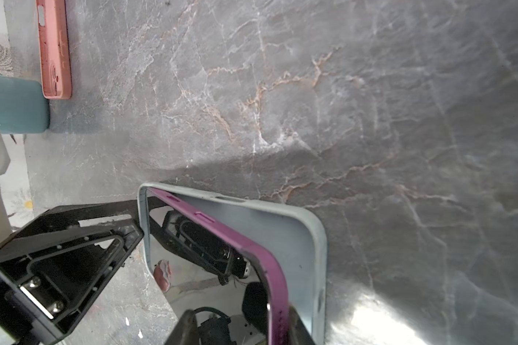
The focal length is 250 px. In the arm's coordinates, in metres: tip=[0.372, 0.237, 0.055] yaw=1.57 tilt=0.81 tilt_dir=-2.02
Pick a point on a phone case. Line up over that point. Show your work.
Phone case: at (302, 238)
Going straight down, the gripper lands at: (292, 280)
Gap right in the image ≈ 0.005 m
Gap up in the image ≈ 0.022 m
Image right, in the arm's axes = (cos(yaw), sin(yaw)) = (cos(1.57), sin(1.57)) = (0.001, 1.000)
Image up, in the arm's axes = (-sin(yaw), cos(yaw)) = (-1.000, 0.001)
Move = gap right × image right + gap up × image up = 0.005 × (0.001, 1.000) + 0.022 × (-1.000, 0.001) = (-0.022, 0.005) m
Target = tip + move = (0.372, 0.237) + (-0.022, 0.005) = (0.350, 0.242) m
Distance to move = √((-0.022)² + 0.005²) = 0.023 m
Lined up already (within 0.02 m)? 0.023 ≥ 0.02, so no
